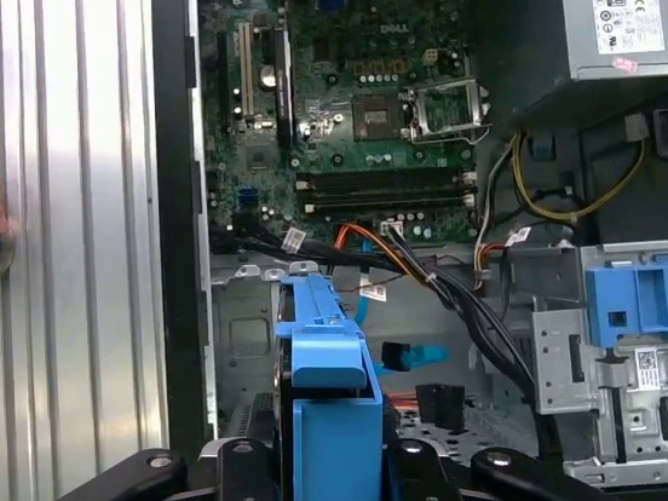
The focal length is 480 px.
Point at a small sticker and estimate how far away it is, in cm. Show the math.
Pixel: (646, 361)
Edges: (646, 349), (650, 390)
Size in pixels = sqrt((650 - 646)^2 + (390 - 349)^2) = 41 px
True size: about 2.4 cm
Distance = focal length * true size / size in pixels = 480 * 2.4 / 41 = 28.1 cm
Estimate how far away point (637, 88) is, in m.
0.32
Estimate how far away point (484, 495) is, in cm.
10.6
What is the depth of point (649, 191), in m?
0.35
